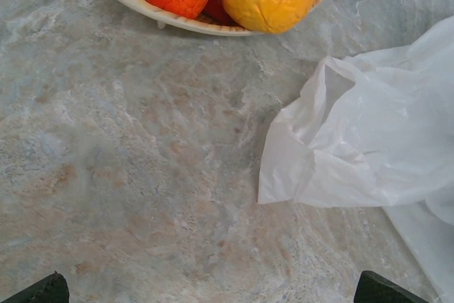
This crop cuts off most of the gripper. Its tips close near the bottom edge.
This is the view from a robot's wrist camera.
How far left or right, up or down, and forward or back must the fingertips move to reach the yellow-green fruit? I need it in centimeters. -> I'd say 3.6 centimetres to the right, 8.2 centimetres up and 16.0 centimetres forward.
